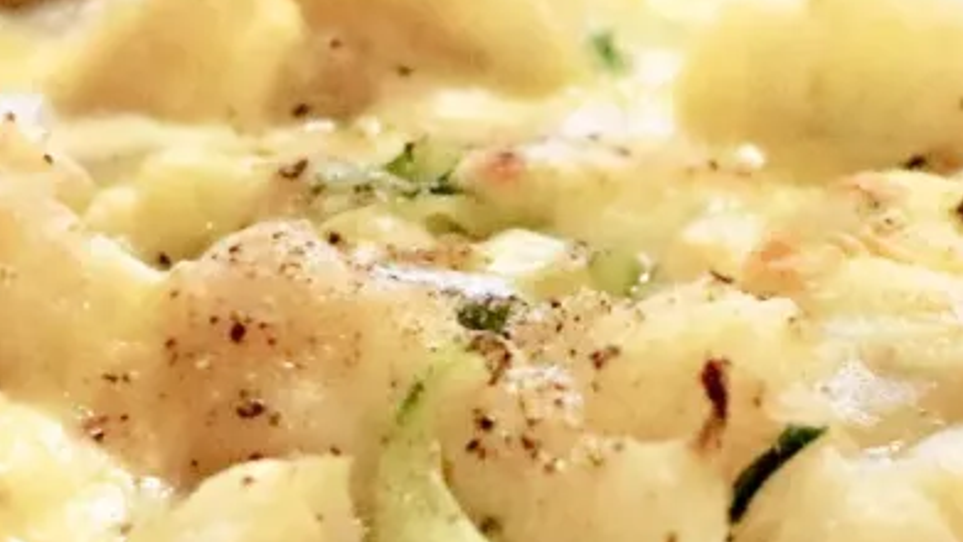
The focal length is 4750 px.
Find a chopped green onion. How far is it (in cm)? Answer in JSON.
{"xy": [454, 538], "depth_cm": 34.6}
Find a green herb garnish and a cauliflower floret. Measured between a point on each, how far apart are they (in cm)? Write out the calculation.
Green herb garnish: at (392, 176), depth ~ 39.0 cm
Cauliflower floret: at (328, 3), depth ~ 40.8 cm
Difference in the image plane ~ 1.6 cm
Depth difference = 40.8 - 39.0 = 1.8 cm
Total distance = sqrt(difference in the image plane**2 + depth difference**2) = sqrt(1.6**2 + 1.8**2) = 2.4 cm
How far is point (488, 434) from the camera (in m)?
0.353
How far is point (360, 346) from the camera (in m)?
0.359
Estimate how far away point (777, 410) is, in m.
0.353
